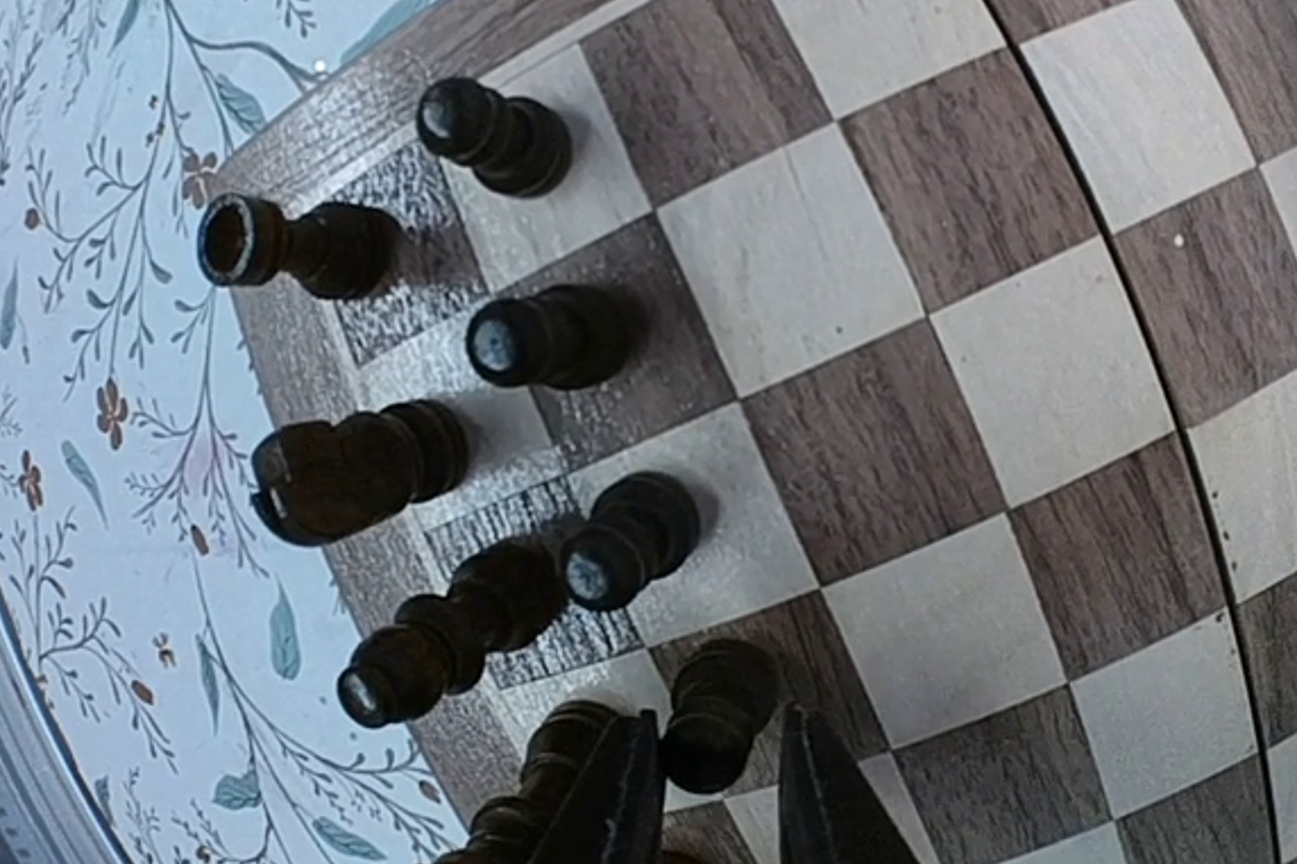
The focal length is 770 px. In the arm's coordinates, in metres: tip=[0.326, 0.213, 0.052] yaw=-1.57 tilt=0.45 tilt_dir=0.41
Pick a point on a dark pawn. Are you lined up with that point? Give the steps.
Dark pawn: at (509, 139)
Spot straight below the gripper: (716, 743)
Gap right in the picture: about -0.027 m
Gap up in the picture: about 0.081 m
Picture right, in the arm's axes = (cos(yaw), sin(yaw)) = (cos(-1.57), sin(-1.57)) = (0.001, -1.000)
Picture up, in the arm's axes = (-sin(yaw), cos(yaw)) = (1.000, 0.001)
Move = gap right * picture right + gap up * picture up = -0.027 * (0.001, -1.000) + 0.081 * (1.000, 0.001) = (0.081, 0.027) m
Goal = tip + move = (0.326, 0.213) + (0.081, 0.027) = (0.407, 0.240) m
Distance to move = sqrt(0.081^2 + 0.027^2) = 0.085 m
Lined up (within 0.02 m)? 0.085 >= 0.02, so no
